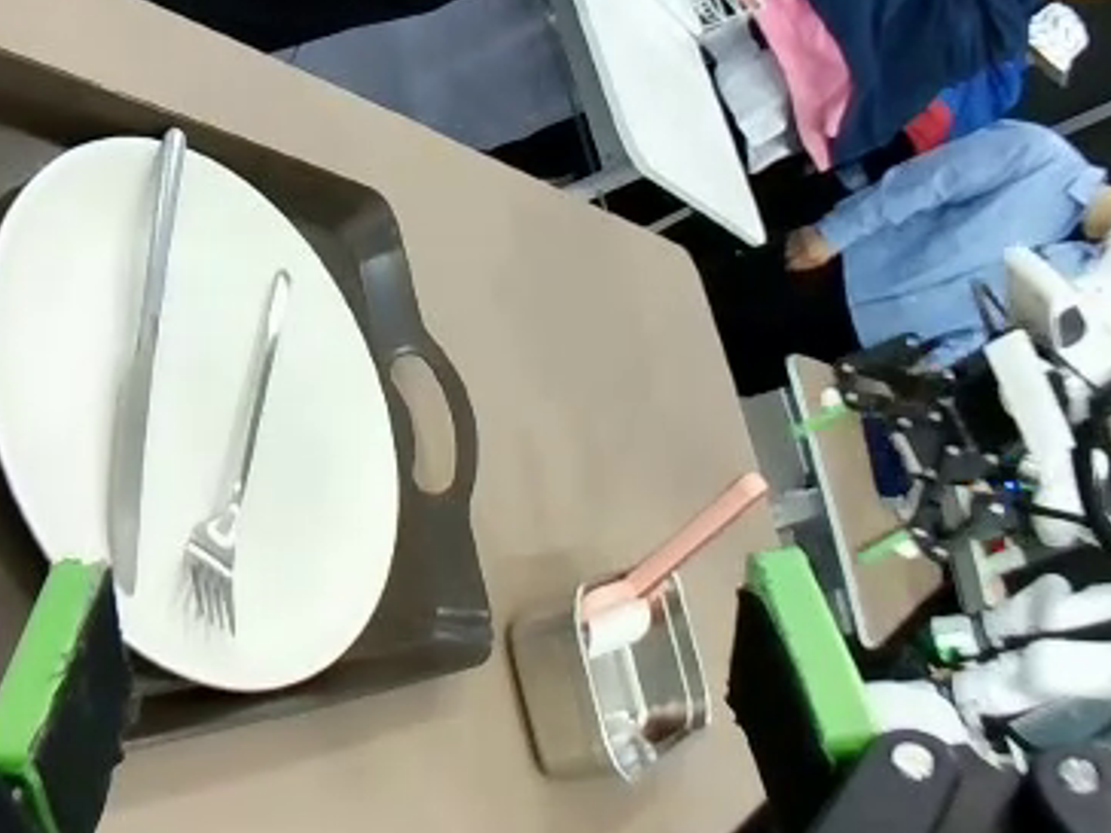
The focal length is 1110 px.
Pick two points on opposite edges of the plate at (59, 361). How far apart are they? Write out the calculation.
Physical span ≈ 25.1 cm
Opposite edges: (91, 145), (284, 685)
Span in the image = sqrt((284 - 91)^2 + (685 - 145)^2) = 573 px
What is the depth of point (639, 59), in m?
1.499
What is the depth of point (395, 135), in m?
0.773
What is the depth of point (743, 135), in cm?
210.8
